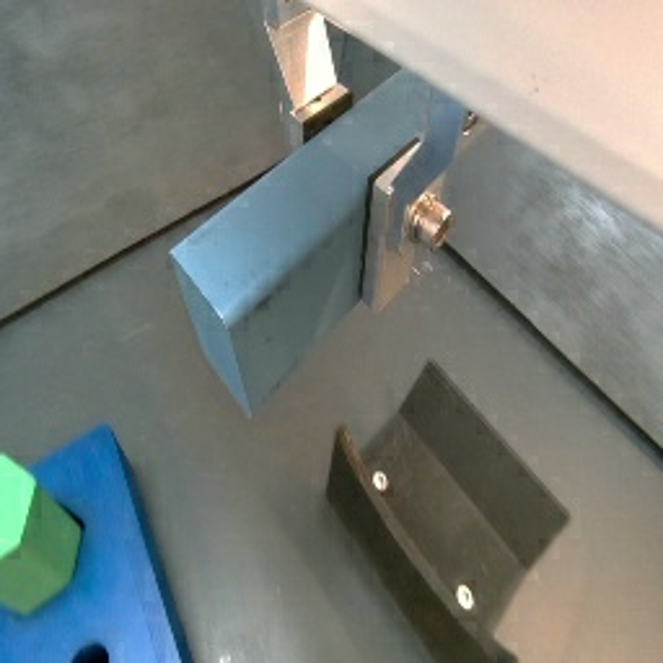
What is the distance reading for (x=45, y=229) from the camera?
340mm

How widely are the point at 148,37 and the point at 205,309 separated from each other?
356 mm

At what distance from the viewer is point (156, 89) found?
377 mm

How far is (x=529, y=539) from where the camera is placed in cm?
26.9

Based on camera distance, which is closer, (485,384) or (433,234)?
(433,234)

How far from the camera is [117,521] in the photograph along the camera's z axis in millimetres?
222

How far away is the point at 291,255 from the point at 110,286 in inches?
12.36

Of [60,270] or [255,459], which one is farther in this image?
[60,270]

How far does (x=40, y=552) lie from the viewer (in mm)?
181

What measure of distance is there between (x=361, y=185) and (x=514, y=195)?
1.060 feet

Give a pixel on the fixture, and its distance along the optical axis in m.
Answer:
(454,511), 0.284 m

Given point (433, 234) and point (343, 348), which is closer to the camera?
point (433, 234)

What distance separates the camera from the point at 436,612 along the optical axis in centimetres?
21.8

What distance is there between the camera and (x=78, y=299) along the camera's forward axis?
0.352 metres

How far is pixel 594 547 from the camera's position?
11.31 inches

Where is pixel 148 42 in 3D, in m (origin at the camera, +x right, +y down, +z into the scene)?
(-0.162, -0.202, 0.371)

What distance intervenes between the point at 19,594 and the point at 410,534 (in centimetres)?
21.8

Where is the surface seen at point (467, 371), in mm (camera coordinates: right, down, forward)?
(124, 24, 350)
